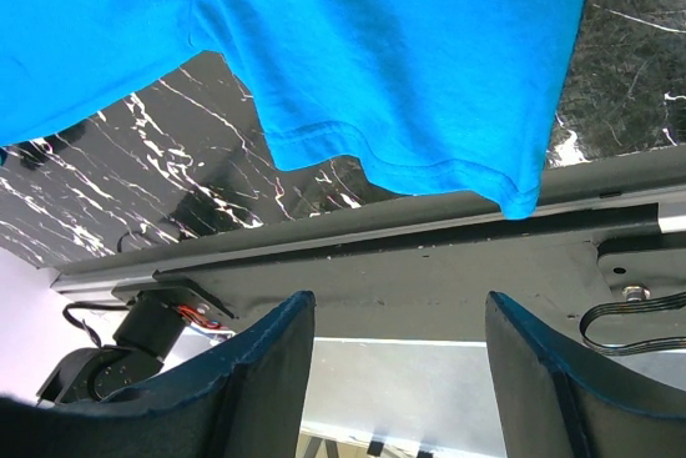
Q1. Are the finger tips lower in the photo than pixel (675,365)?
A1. No.

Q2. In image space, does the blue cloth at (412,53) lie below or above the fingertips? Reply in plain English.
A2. In the picture, the blue cloth at (412,53) is above the fingertips.

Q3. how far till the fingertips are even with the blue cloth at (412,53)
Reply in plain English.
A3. Approximately 10.2 centimetres.

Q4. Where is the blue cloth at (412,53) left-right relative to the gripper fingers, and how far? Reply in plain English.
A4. 0.5 centimetres right or so.

